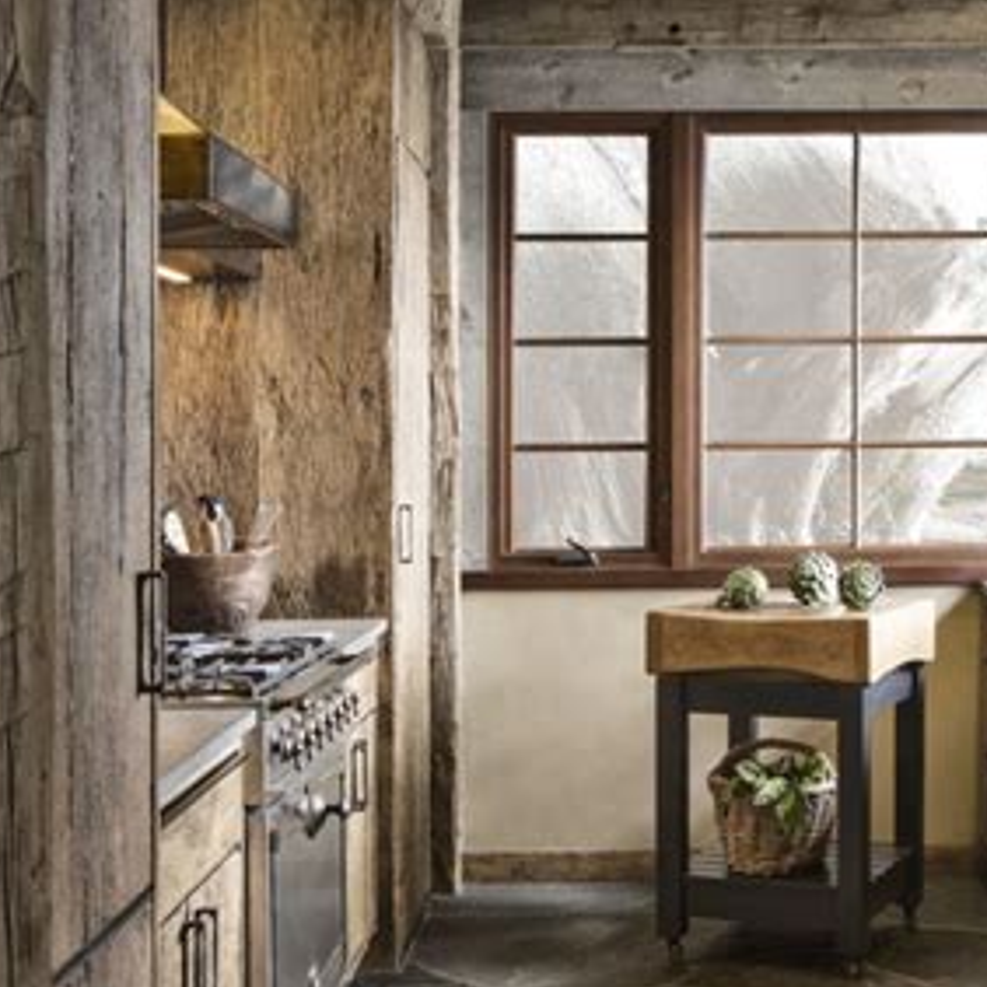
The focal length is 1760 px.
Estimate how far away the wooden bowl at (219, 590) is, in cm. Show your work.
Opposite edges: (165, 590), (272, 590)
Actual span ≈ 22.7 cm
Span in pixels = 272 − 165 = 107 px
Distance = focal length × actual span ÷ span in pixels = 1760 × 22.7 ÷ 107 = 373.4 cm
